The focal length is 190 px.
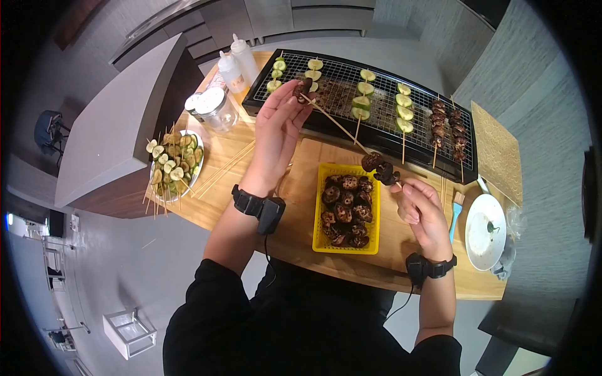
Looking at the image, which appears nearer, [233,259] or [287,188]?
[233,259]

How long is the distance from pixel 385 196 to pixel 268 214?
247 mm

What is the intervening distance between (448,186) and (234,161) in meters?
0.55

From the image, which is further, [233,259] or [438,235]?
[233,259]

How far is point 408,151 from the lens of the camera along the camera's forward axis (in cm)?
40.0

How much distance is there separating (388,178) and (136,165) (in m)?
0.59

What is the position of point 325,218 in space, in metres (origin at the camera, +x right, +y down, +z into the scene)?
(0.043, 0.043, 0.359)

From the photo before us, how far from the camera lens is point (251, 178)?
0.32 metres

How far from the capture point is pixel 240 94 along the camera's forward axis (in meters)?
0.45

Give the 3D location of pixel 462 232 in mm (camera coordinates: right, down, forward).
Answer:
(418, 99, 367)

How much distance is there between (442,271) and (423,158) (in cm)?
26.7

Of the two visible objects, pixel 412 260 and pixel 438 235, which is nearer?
pixel 438 235

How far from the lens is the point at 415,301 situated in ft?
1.13

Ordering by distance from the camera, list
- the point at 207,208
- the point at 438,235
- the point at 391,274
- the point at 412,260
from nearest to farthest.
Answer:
the point at 438,235 → the point at 412,260 → the point at 391,274 → the point at 207,208

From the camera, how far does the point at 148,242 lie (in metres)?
1.11

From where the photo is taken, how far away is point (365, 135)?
41.4cm

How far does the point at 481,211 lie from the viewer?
1.171 feet

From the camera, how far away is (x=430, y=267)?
29.8cm

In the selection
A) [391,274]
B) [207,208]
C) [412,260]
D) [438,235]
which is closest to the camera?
[438,235]

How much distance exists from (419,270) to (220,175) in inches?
19.30

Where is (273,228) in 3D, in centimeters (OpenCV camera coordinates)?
(-5.3, 6.1, 34.1)

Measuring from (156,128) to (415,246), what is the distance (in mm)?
779

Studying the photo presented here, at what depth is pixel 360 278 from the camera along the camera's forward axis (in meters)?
0.37
